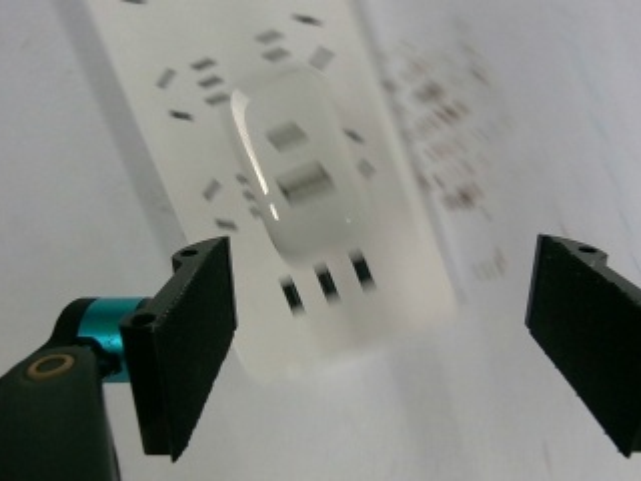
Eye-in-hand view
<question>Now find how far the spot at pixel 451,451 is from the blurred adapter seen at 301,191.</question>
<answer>13.9 centimetres.</answer>
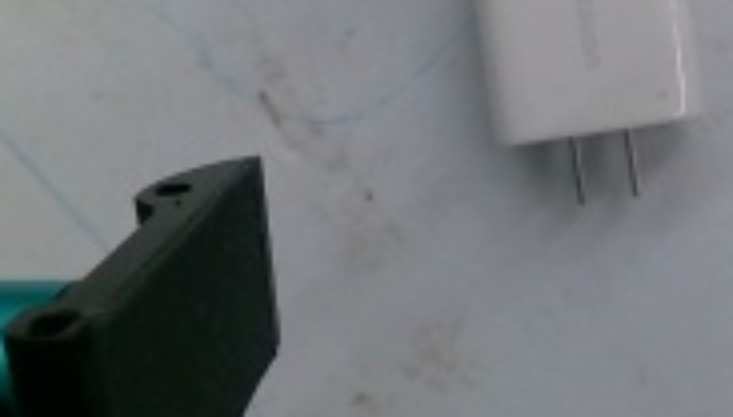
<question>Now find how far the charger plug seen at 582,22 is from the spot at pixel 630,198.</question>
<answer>4.9 centimetres.</answer>
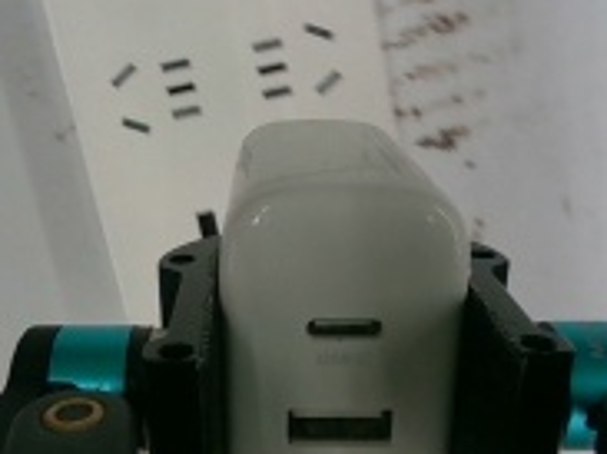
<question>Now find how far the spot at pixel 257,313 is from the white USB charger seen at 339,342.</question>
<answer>1.1 centimetres.</answer>
